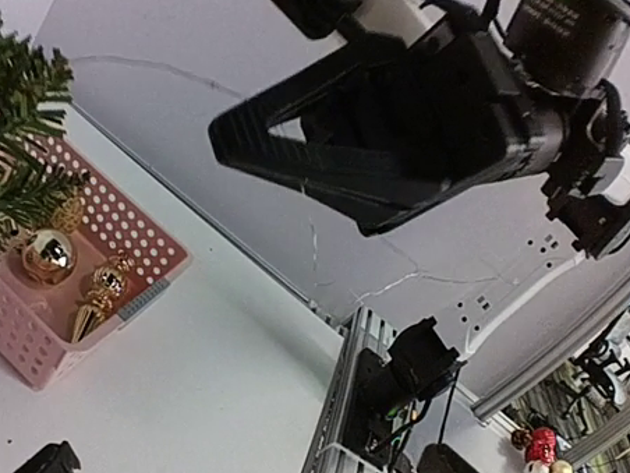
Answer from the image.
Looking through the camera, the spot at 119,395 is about 39 cm away.
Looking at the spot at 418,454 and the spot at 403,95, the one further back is the spot at 418,454.
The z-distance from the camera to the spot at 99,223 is 49 cm.
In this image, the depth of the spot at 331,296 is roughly 79 cm.
